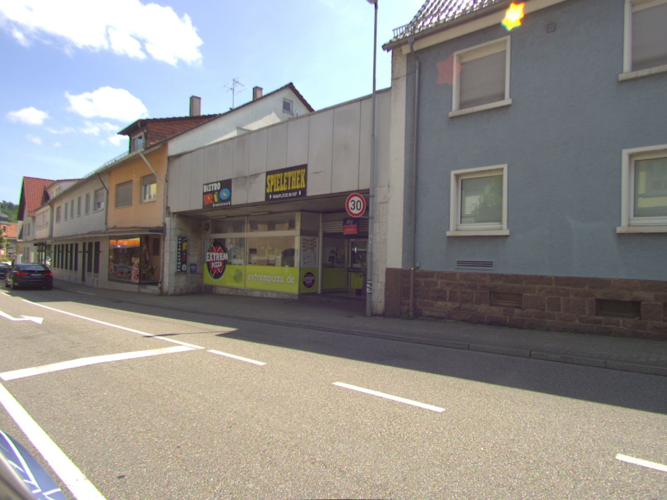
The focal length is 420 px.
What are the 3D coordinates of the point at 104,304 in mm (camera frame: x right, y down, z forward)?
(-9441, 2182, 17487)

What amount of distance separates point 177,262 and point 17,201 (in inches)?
1969

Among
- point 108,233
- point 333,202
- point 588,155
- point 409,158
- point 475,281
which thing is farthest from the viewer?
point 108,233

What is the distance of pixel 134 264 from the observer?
21.3 m

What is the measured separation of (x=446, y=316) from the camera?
9.40m

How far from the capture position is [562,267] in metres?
7.88

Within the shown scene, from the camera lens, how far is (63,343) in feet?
25.4

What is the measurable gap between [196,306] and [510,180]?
11416 mm

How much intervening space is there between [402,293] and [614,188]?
4907 mm

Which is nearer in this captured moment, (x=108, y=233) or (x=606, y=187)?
(x=606, y=187)

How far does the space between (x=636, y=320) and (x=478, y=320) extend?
2835 mm

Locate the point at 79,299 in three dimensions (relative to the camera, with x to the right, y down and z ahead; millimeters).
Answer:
(-11807, 2257, 19853)

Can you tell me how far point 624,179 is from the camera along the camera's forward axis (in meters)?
7.25

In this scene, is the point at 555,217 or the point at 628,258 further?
the point at 555,217

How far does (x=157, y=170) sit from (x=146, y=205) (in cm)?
187

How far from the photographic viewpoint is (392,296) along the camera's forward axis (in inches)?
408

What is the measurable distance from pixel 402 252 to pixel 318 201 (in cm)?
394

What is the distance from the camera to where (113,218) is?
78.5 feet

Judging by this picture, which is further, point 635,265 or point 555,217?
point 555,217

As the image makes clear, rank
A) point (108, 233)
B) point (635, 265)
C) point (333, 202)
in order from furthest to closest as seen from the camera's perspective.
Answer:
point (108, 233) → point (333, 202) → point (635, 265)

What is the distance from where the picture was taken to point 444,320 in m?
9.41

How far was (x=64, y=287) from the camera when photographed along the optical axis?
2842cm

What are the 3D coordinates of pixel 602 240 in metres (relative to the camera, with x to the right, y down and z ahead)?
(4.94, -0.17, 7.45)
